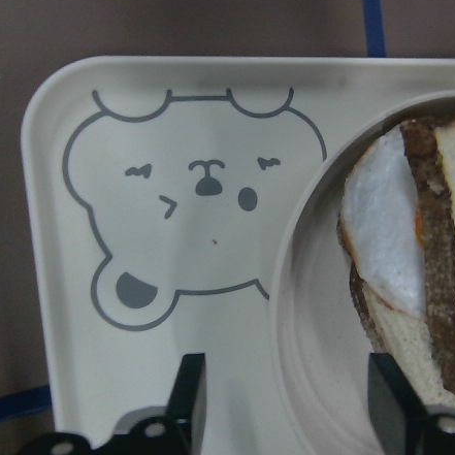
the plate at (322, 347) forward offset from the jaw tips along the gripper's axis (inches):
2
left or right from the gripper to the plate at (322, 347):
right
